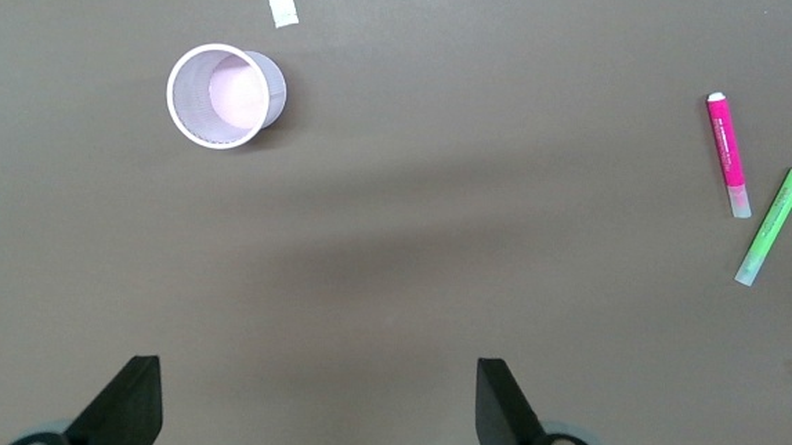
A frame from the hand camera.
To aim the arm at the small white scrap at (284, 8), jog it 2.4 in left and 7.4 in up.
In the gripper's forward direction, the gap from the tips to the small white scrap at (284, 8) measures 15.5 in.
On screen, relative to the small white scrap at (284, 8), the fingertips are lower.
